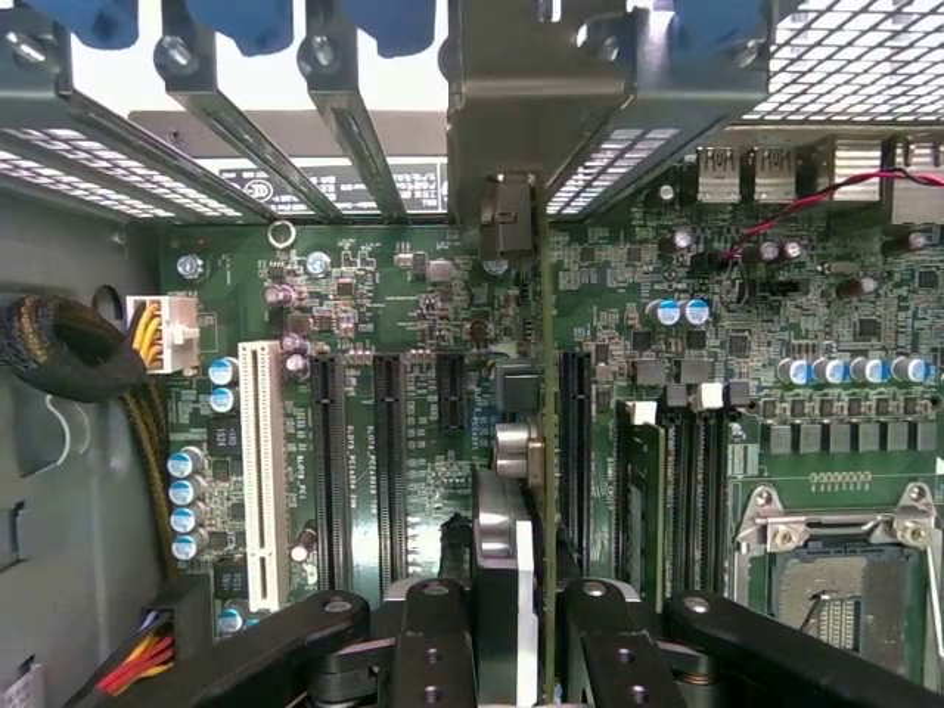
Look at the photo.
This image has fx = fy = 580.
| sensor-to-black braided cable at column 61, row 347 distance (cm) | 13.2 |
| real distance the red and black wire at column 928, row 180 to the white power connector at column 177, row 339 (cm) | 20.1 |
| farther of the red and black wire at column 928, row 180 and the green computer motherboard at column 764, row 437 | green computer motherboard |
